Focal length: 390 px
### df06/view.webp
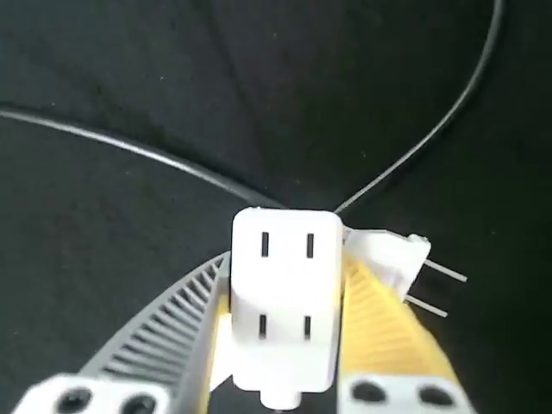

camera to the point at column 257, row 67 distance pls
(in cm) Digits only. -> 13
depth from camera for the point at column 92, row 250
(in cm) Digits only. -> 15
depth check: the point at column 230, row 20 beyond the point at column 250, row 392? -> No.
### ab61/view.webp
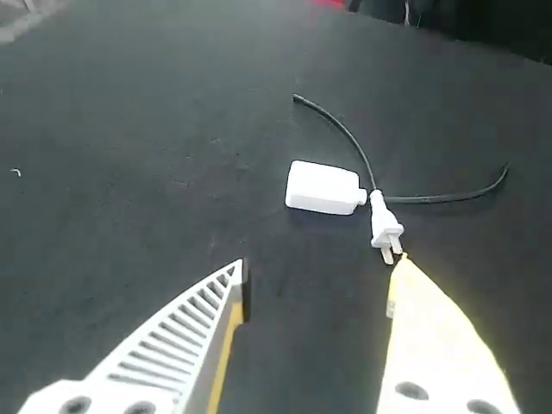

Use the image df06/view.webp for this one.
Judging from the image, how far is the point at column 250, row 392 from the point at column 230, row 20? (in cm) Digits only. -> 14
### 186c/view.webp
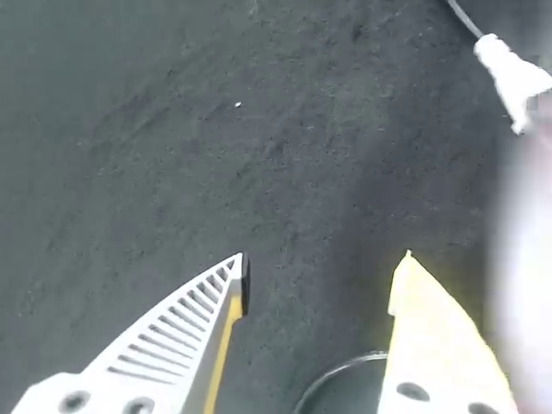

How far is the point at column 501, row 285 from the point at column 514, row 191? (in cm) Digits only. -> 4
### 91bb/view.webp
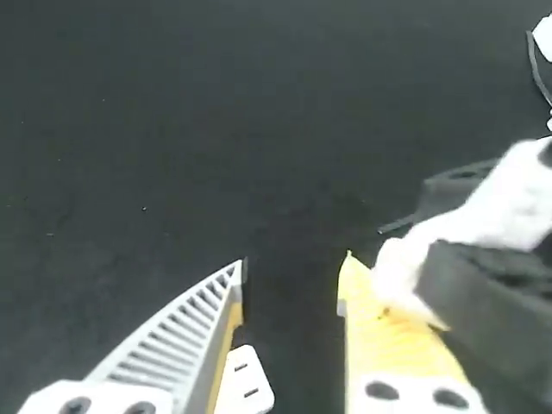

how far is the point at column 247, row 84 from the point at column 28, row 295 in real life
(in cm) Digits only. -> 26
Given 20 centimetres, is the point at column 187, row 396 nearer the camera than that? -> Yes.
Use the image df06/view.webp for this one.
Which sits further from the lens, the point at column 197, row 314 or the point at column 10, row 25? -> point at column 10, row 25
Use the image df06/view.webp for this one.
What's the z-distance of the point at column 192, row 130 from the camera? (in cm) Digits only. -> 14
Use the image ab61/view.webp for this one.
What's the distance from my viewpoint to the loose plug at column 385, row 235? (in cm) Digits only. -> 26
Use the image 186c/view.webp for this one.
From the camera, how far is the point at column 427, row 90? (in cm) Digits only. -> 18
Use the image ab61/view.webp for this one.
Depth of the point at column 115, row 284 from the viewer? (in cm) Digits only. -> 25
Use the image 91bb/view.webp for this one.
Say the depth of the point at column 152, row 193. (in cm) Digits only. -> 29
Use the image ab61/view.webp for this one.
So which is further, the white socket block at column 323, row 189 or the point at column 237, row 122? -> point at column 237, row 122
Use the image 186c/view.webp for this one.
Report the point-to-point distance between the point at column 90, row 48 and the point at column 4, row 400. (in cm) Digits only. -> 21
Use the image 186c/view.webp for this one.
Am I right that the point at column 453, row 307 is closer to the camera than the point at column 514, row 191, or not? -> Yes.
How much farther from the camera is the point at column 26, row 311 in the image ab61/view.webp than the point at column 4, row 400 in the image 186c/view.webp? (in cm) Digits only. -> 3
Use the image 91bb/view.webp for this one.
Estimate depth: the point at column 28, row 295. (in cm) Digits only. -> 23
